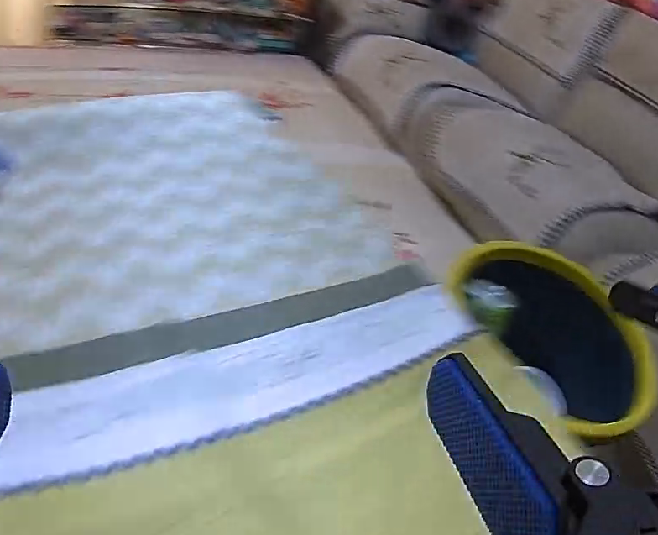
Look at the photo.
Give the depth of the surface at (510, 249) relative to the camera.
about 518mm
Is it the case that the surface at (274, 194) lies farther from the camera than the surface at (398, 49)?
no
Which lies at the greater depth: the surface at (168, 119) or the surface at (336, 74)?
the surface at (336, 74)
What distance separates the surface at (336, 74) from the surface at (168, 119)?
about 1941mm
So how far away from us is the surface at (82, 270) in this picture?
about 280mm
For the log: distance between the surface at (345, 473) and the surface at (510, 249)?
about 357mm
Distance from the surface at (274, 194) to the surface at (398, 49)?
about 1749mm
